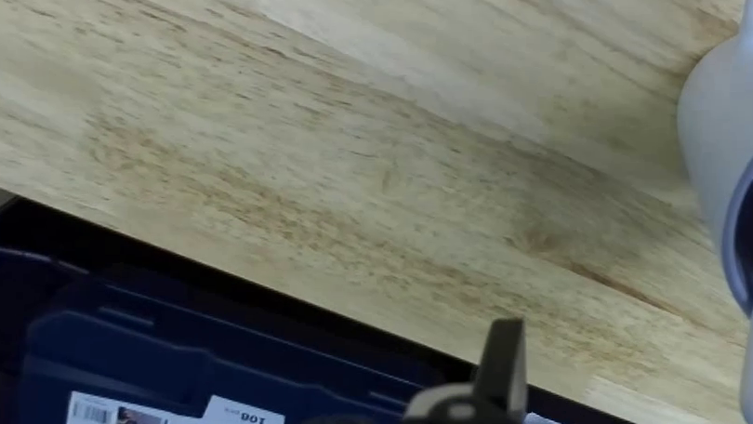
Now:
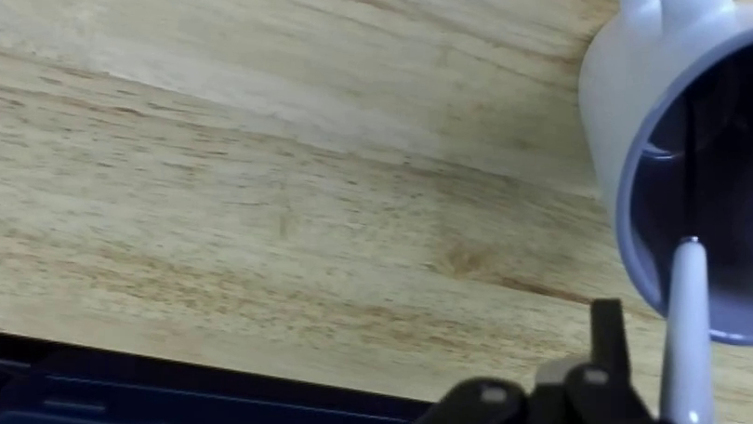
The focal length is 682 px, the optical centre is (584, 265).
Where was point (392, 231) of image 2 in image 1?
[482, 201]
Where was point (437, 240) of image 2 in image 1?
[520, 217]
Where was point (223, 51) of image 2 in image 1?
[370, 13]
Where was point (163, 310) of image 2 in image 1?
[262, 236]
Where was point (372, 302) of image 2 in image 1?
[449, 264]
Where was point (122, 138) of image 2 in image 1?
[263, 75]
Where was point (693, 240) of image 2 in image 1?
out of view
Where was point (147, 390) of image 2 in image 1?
[194, 314]
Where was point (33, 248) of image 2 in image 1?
[162, 160]
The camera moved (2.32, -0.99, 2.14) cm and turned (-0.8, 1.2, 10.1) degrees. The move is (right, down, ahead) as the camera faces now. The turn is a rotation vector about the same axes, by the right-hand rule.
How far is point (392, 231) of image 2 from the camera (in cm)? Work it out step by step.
In image 1: (482, 201)
Lens distortion: small
Without the rotation = (482, 201) rotated by (0.8, -1.2, -10.1) degrees = (457, 211)
Shift in x = 457 - 392 = 65 px
Pixels from centre = 457 - 584 = -127 px
Depth = (focal length · move right - pixels from centre · move ahead) / shift = (682 · 2.32 - (-127) · 2.14) / 65 = (1582.24 - (-271.78)) / 65 = 1854.02 / 65 = 28.5 cm
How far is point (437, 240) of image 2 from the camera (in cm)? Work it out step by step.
In image 1: (520, 217)
Lens distortion: small
Without the rotation = (520, 217) rotated by (0.8, -1.2, -10.1) degrees = (497, 221)
Shift in x = 497 - 437 = 60 px
Pixels from centre = 497 - 584 = -87 px
Depth = (focal length · move right - pixels from centre · move ahead) / shift = (682 · 2.32 - (-87) · 2.14) / 60 = (1582.24 - (-186.18)) / 60 = 1768.42 / 60 = 29.5 cm
